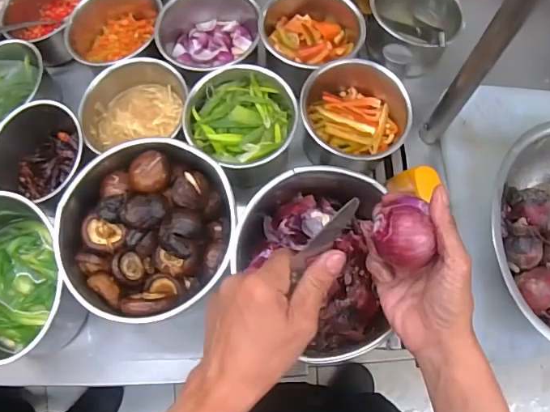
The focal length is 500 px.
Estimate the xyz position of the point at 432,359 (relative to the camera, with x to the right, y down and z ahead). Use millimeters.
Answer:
(123, 118, 360)

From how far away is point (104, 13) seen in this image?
62.7cm

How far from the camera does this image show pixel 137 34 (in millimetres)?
629

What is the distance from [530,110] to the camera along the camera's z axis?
0.599 meters

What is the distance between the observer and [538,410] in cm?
126.6

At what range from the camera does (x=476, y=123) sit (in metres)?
0.615

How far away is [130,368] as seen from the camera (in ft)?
1.776

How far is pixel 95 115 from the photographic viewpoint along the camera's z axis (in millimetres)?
557

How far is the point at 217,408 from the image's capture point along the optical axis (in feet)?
1.078

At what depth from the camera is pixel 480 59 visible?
437 mm
